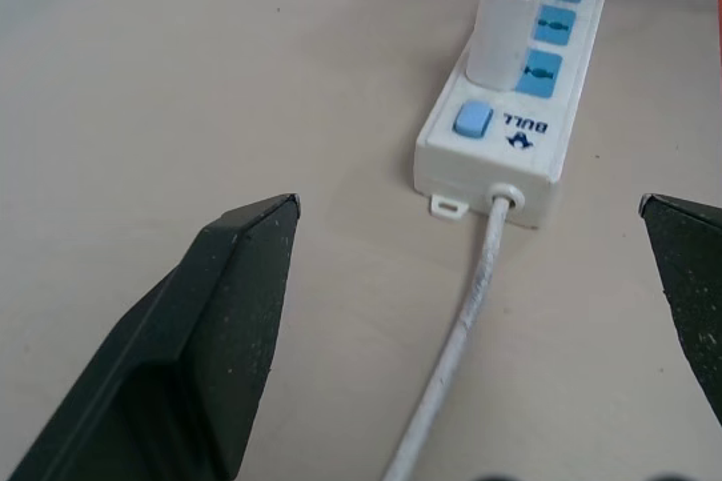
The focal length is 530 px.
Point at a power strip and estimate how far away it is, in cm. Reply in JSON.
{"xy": [493, 139], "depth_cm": 20.7}
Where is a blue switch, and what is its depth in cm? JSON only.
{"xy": [476, 113], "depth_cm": 21.2}
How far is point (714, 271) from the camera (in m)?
0.079
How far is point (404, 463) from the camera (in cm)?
16.0
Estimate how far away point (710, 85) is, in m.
0.285
